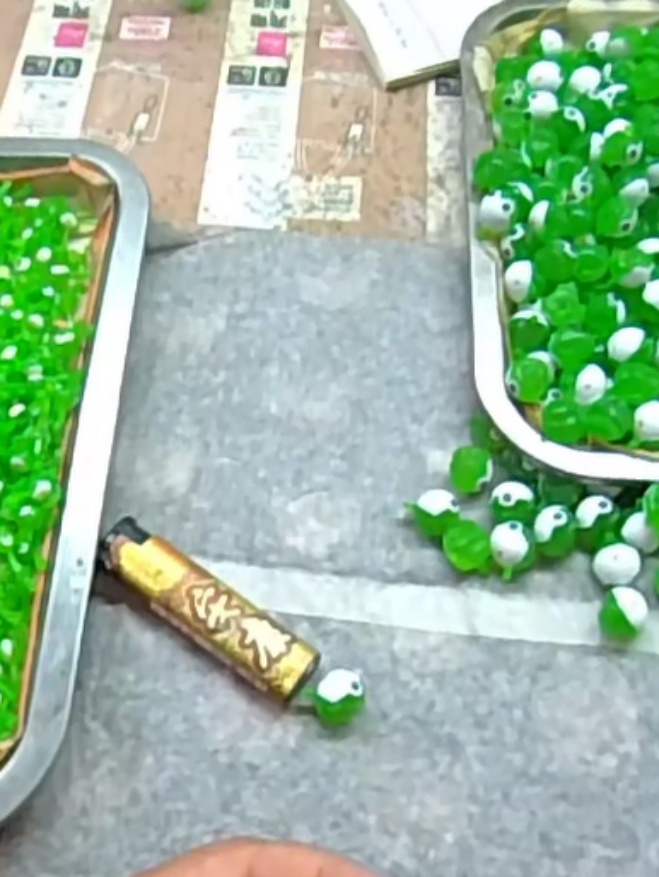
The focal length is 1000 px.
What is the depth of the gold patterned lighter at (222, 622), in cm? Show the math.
Edge pixels: (103, 536), (306, 684)
Actual span ≈ 8.1 cm
Span in pixels = sqrt((306 - 103)^2 + (684 - 536)^2) = 251 px
Distance from the camera = focal length * actual span / span in pixels = 1000 * 8.1 / 251 = 32.3 cm
